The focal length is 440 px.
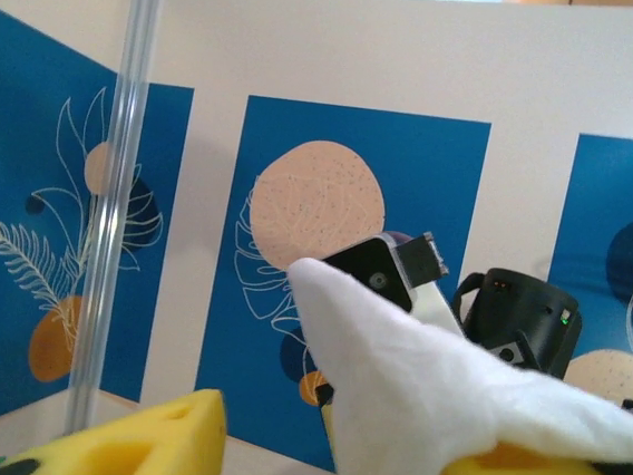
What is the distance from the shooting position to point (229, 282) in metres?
0.795

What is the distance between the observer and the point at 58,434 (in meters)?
0.827

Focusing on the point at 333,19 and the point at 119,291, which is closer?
the point at 333,19

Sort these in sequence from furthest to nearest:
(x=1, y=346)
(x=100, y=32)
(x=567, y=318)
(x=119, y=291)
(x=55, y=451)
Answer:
(x=119, y=291)
(x=100, y=32)
(x=1, y=346)
(x=567, y=318)
(x=55, y=451)

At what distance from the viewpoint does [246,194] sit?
2.604ft

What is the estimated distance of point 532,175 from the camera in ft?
2.245

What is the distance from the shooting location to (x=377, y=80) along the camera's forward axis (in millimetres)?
747

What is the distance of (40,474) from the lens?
58 mm

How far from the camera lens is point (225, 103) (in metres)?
0.809

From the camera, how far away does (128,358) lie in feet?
2.768

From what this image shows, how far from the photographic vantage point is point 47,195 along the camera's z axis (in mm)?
712

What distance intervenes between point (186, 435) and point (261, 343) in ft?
2.374

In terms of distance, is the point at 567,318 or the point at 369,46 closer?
the point at 567,318

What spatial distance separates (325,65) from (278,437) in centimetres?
65.8

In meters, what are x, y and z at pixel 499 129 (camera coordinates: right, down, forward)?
(0.288, -0.169, 0.698)

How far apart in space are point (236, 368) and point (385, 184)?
0.419 meters

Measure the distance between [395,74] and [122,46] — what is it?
20.06 inches

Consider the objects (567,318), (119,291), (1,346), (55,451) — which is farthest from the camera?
(119,291)

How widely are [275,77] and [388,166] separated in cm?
26.1

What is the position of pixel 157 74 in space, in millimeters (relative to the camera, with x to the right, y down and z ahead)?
(-308, -317, 844)

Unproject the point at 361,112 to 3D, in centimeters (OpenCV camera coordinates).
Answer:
(7.6, -21.2, 75.1)

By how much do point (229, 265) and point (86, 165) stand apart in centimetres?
31.5
